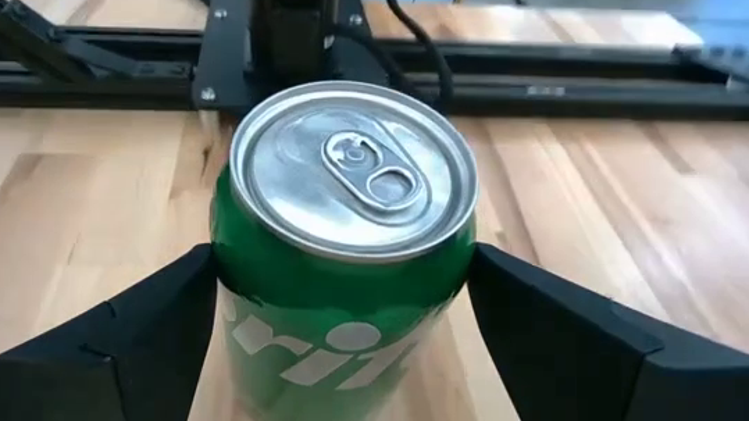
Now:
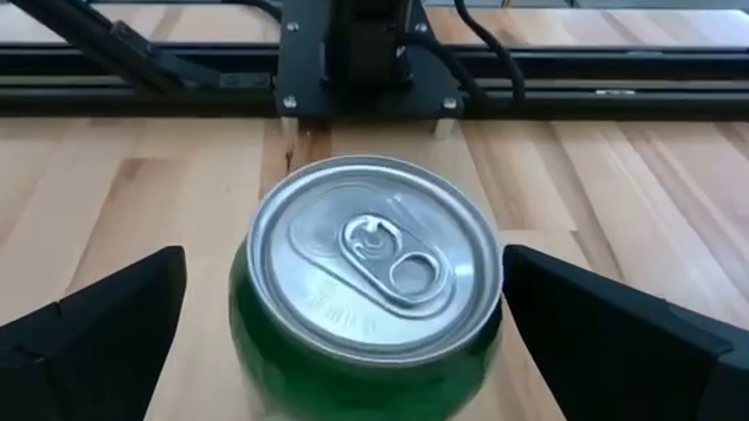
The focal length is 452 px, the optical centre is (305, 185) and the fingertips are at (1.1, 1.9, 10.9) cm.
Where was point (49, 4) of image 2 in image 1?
out of view
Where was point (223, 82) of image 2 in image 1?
[137, 71]
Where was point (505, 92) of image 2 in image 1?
[435, 87]
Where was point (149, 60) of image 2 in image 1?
[51, 44]
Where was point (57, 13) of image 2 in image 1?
out of view
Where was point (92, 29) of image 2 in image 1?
out of view
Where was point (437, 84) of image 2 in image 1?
[365, 77]
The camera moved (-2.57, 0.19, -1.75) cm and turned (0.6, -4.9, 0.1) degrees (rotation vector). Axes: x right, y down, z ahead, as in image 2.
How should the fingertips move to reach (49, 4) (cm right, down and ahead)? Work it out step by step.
Match in image 1: out of view, so can't triangulate
Depth by eye ≈ 27.0 cm
Right of the camera ≈ -15.5 cm
Down from the camera ≈ -10.9 cm
Offset = (right, down, depth) - fingertips = (-15.5, -10.9, 27.0) - (1.1, 1.9, 10.9) = (-16.6, -12.8, 16.1) cm
Is that point where the fingertips would close? no
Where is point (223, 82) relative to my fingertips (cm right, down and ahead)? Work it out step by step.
Match in image 1: (137, 71)
Lens distortion: small
With the camera's turn undone = (137, 71) rotated by (-0.6, 4.9, -0.1) degrees = (180, 79)
Parallax in x = 180 - 223 = -43 px
Pixels from centre = 180 - 305 = -125 px
Depth = (focal length * move right - pixels from centre * move ahead) / parallax = (452 * (-2.57) - (-125) * (-1.75)) / (-43) = (-1161.64 - 218.75) / (-43) = -1380.39 / (-43) = 32.1 cm
Right of the camera = (x - centre x) * depth / focal length = (223 - 305) * 32.1 / 452 = -5.8 cm
Down from the camera = (y - centre y) * depth / focal length = (82 - 185) * 32.1 / 452 = -7.3 cm
Offset = (right, down, depth) - fingertips = (-5.8, -7.3, 32.1) - (1.1, 1.9, 10.9) = (-6.9, -9.2, 21.2) cm
Is that point where the fingertips would close? no
